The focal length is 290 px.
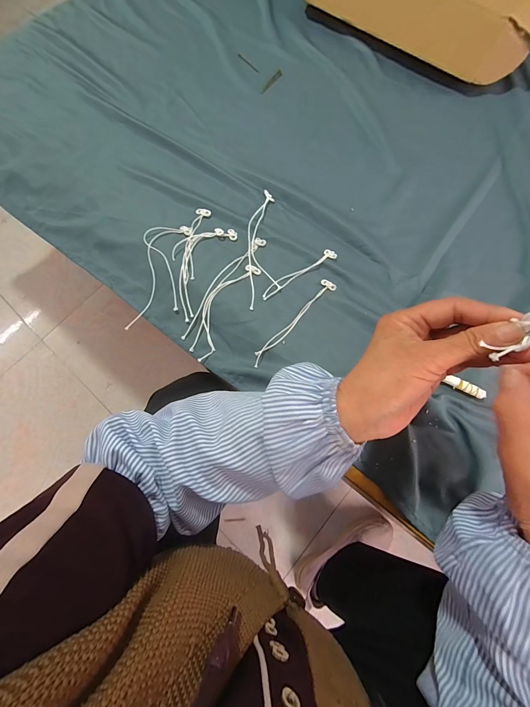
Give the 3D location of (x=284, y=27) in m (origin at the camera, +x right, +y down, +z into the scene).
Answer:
(0.040, -0.681, 0.608)

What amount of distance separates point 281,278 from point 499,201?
0.369 metres

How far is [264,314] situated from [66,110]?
57.3 cm

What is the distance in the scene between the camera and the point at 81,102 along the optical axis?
0.561m

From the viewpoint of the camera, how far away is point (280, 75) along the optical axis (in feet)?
1.885

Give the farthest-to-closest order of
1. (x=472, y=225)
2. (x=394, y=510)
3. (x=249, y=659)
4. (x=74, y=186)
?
1. (x=74, y=186)
2. (x=472, y=225)
3. (x=394, y=510)
4. (x=249, y=659)

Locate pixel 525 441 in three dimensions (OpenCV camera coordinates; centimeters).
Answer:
(15.3, 5.2, 17.2)

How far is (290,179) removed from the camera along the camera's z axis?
499 mm

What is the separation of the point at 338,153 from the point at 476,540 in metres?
0.561

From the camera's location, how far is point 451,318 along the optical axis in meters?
0.219

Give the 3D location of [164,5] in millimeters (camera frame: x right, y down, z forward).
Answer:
(-225, -778, 651)

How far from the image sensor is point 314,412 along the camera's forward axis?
0.216 metres

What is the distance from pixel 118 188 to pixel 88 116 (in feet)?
0.648

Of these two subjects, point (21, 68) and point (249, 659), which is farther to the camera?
point (21, 68)

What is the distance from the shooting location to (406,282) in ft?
1.386

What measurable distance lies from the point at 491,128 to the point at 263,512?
942 mm

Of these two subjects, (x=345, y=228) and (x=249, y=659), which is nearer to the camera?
(x=249, y=659)

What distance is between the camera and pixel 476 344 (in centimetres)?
19.4

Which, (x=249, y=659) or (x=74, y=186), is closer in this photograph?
(x=249, y=659)

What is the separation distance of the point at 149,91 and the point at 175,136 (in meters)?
0.142

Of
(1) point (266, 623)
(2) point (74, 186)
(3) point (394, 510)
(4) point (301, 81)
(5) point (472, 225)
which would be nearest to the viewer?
(1) point (266, 623)

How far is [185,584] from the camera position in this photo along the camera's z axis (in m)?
0.210

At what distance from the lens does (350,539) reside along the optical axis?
0.707m
